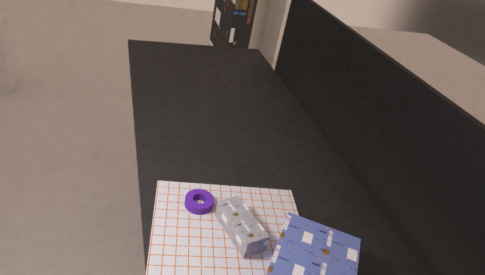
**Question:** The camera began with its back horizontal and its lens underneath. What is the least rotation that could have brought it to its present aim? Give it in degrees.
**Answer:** 58 degrees

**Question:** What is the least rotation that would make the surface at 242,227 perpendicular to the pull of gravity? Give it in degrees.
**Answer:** 0 degrees

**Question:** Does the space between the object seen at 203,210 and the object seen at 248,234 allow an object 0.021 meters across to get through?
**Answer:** no

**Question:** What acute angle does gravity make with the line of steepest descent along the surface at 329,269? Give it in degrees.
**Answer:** 90 degrees

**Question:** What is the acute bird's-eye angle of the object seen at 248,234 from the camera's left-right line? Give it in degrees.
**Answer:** 60 degrees

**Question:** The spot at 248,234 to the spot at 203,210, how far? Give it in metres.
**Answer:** 0.132 meters

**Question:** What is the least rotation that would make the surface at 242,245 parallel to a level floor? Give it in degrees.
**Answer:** 90 degrees

